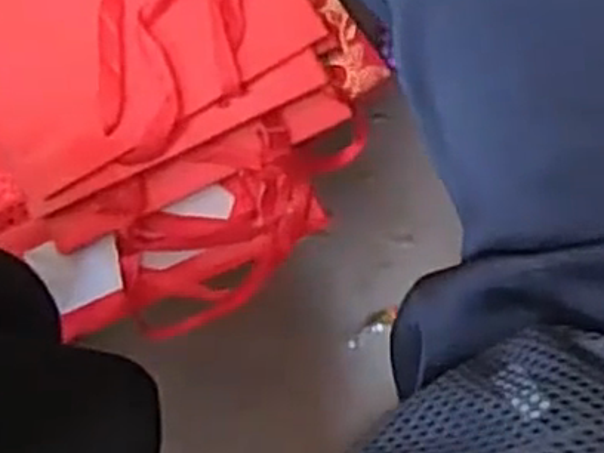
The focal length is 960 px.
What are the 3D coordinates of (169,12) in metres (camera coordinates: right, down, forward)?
(-0.075, -0.122, 0.549)

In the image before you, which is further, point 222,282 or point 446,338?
point 222,282

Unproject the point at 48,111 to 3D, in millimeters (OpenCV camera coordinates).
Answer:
(-146, -67, 568)

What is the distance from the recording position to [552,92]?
28.9 cm

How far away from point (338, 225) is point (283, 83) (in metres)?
0.248

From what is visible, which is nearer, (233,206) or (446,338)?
(446,338)

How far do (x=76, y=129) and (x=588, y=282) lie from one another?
0.351 meters

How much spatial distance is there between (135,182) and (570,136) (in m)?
0.330

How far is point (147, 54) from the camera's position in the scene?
21.70 inches

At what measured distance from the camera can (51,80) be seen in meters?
0.561

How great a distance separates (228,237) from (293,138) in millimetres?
69

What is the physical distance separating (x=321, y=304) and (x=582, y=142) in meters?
0.506

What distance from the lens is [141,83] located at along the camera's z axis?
1.809 feet

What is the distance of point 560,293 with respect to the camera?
0.308 meters

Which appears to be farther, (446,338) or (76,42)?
(76,42)

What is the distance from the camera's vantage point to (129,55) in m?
0.552

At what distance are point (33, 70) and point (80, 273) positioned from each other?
0.123 metres

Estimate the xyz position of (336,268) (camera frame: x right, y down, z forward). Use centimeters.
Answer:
(2.9, 3.3, 78.4)

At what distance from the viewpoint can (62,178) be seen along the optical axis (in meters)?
0.574

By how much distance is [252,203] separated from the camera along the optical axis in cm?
56.8

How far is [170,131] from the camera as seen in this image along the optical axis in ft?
1.809
